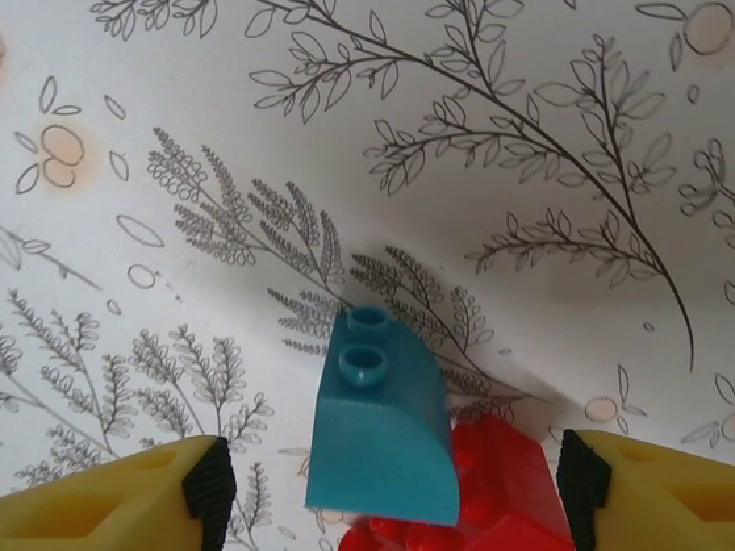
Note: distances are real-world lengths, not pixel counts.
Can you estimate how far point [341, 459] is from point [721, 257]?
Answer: The distance is about 9.4cm.
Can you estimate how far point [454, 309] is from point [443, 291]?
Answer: The distance is about 0.6cm.
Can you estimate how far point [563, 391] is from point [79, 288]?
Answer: The distance is about 12.0cm.
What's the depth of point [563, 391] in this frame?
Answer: Roughly 12.8cm.
